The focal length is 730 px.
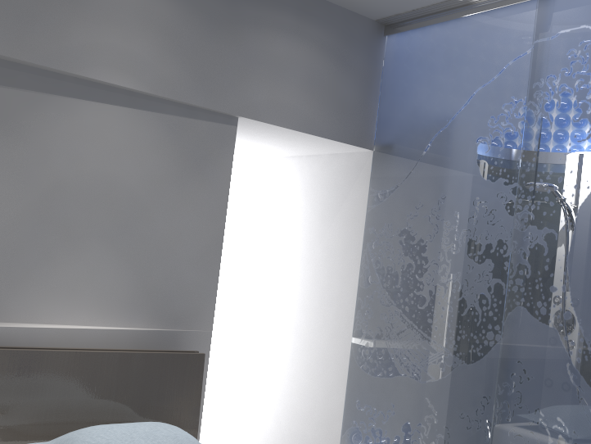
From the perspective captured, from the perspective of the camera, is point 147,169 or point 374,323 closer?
point 147,169

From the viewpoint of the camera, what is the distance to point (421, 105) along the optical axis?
402 cm

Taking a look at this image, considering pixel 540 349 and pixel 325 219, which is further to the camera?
pixel 325 219

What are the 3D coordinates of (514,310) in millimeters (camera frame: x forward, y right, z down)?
(3372, 1001, 407)

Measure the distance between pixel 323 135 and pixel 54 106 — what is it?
1521 millimetres

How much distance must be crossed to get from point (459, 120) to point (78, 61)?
1921 millimetres

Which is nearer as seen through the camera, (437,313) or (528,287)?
(528,287)

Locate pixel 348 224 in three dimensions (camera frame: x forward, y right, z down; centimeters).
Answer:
(440, 32, 1)

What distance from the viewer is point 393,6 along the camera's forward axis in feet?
13.2

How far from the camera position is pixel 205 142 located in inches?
142

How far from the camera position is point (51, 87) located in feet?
10.3

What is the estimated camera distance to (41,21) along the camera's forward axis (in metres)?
3.02

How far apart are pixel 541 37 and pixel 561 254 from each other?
1.02 metres

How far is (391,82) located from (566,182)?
133cm

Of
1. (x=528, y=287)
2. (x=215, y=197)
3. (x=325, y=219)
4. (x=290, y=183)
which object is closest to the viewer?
(x=528, y=287)

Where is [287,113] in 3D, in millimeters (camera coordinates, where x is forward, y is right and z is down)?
(3887, -43, -579)

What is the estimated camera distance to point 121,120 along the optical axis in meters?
3.33

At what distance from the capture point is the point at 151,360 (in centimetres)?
322

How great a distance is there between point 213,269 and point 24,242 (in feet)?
3.15

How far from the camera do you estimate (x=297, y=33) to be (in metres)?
3.91

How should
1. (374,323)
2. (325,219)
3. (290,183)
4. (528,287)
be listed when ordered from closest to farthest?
(528,287), (374,323), (325,219), (290,183)

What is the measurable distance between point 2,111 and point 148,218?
816 millimetres

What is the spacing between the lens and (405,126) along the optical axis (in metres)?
4.10
